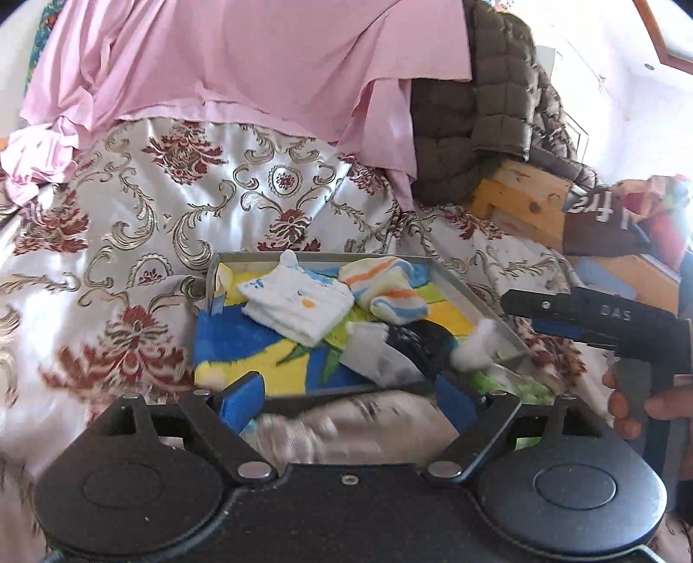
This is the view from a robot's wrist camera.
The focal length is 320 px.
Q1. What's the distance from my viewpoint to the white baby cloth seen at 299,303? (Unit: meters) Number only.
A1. 0.364

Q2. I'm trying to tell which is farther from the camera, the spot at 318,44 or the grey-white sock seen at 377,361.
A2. spot at 318,44

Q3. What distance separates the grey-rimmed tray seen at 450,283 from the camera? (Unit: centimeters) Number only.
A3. 48.8

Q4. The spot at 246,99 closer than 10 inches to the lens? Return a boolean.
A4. False

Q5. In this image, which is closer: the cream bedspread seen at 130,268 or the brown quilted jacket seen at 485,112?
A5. cream bedspread

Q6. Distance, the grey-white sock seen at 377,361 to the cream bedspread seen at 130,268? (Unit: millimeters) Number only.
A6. 317

